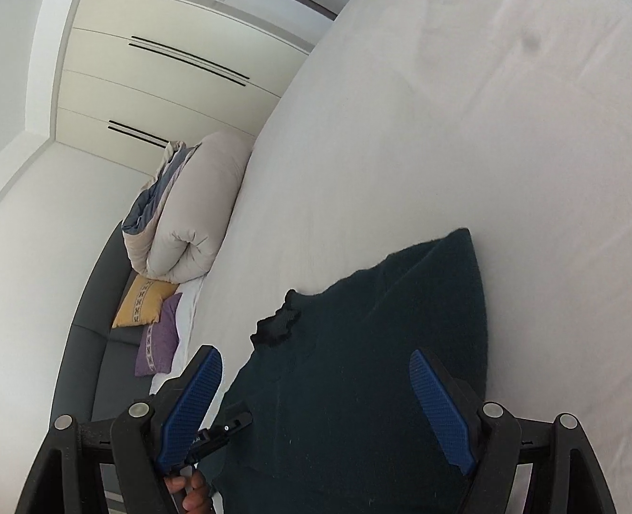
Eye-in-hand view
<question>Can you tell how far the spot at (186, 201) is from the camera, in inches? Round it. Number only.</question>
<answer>49</answer>
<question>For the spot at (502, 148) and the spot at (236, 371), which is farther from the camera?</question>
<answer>spot at (236, 371)</answer>
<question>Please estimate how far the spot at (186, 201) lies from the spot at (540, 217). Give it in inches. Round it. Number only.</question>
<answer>52</answer>
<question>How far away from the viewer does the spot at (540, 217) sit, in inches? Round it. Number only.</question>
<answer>7</answer>
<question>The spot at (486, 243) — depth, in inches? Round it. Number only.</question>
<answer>8</answer>
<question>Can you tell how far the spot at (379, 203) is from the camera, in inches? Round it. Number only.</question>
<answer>14</answer>
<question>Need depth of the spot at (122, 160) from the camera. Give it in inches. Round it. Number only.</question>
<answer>95</answer>
